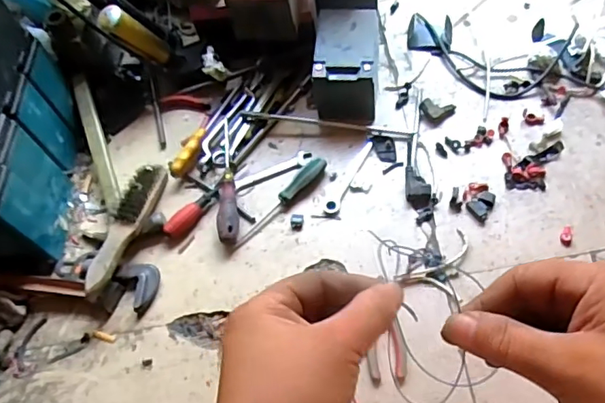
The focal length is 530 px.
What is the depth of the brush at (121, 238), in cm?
79.1
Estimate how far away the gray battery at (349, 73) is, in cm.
90.4
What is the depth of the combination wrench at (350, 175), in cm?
85.5
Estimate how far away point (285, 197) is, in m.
0.818
